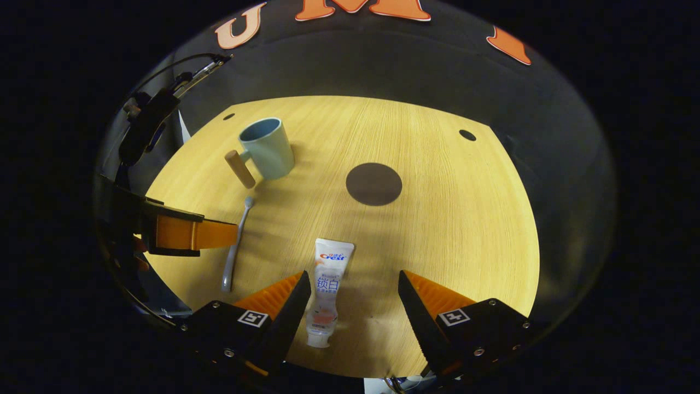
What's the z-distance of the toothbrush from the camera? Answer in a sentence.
The depth is 259 mm.

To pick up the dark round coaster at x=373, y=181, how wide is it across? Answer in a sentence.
I'd estimate 91 mm.

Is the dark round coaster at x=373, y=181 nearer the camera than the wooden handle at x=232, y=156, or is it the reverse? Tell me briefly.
the wooden handle

